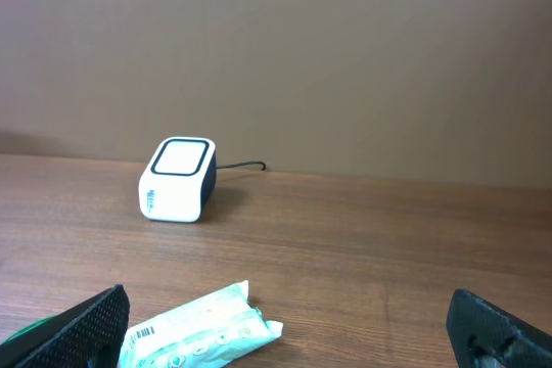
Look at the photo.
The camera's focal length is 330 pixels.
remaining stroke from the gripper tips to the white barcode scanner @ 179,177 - 34.4 centimeters.
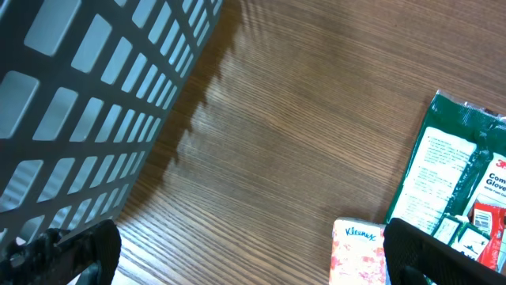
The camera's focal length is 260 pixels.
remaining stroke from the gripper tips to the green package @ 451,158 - 17.2 centimeters.
